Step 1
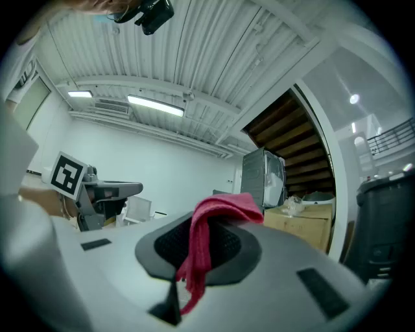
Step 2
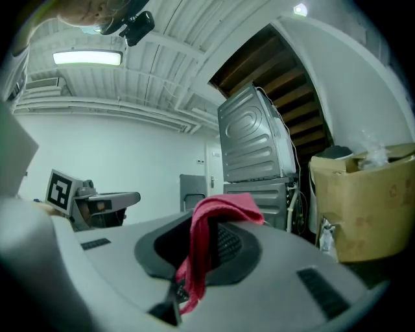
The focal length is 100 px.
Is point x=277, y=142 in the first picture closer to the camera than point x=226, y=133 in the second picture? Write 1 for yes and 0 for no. 0
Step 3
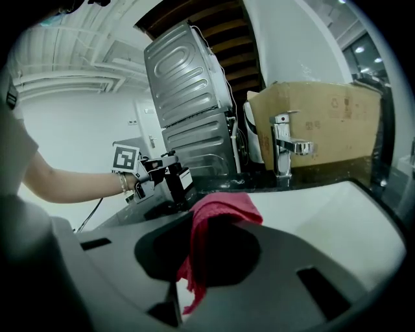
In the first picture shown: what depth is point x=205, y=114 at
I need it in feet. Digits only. 6.9
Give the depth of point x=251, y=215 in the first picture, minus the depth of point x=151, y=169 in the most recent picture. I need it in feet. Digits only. -0.6
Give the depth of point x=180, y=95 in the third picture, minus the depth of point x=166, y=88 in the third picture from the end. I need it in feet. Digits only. -2.8
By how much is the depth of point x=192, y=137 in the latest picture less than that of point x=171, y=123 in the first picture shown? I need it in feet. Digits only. 6.5
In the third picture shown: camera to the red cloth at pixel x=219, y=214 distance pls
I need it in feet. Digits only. 0.3
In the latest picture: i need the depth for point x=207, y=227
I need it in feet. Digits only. 0.3
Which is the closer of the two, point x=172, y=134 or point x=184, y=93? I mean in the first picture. point x=184, y=93
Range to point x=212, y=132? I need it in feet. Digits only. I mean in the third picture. 1.9
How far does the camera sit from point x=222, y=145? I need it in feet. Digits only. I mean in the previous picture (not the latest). 3.0
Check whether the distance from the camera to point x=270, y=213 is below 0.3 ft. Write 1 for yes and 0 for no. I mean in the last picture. 0
